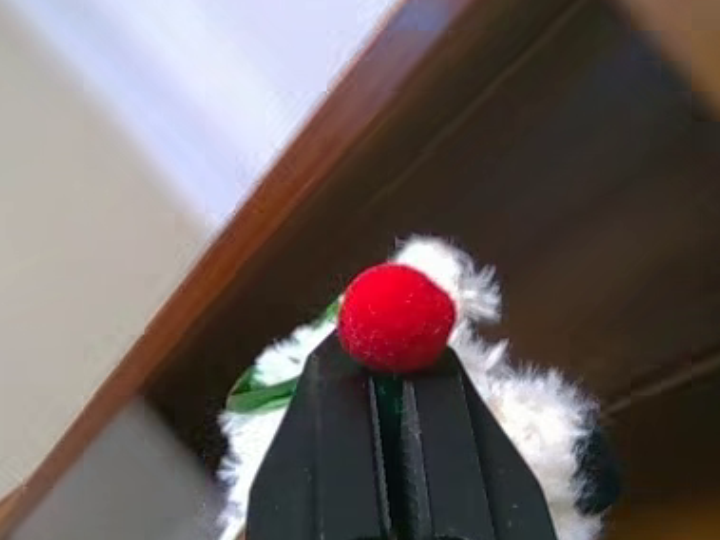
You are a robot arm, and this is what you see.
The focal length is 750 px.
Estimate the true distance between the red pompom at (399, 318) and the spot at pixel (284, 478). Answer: About 24 millimeters apart.
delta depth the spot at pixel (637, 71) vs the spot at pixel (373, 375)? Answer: by 134 millimeters
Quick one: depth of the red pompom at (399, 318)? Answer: It's about 90 millimeters away.
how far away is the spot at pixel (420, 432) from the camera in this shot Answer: Roughly 80 millimeters from the viewpoint.
